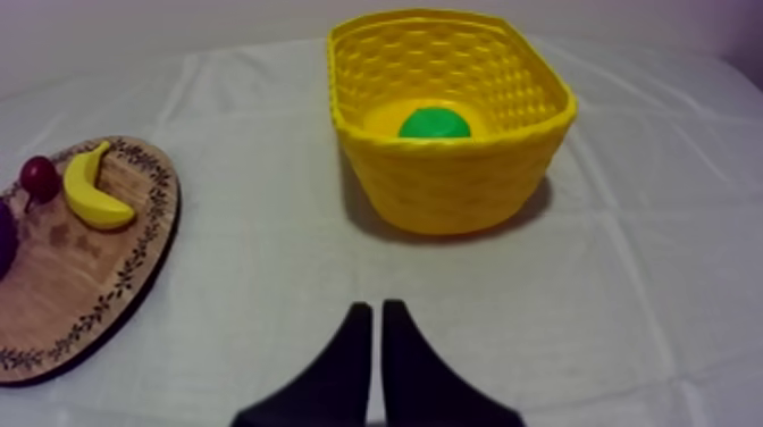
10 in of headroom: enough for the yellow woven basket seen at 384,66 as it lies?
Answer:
Yes.
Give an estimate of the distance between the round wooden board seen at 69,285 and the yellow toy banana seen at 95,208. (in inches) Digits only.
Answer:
2.9
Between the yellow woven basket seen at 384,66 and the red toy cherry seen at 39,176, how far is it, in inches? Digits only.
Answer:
15.3
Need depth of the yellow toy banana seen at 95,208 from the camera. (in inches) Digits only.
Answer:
12.8
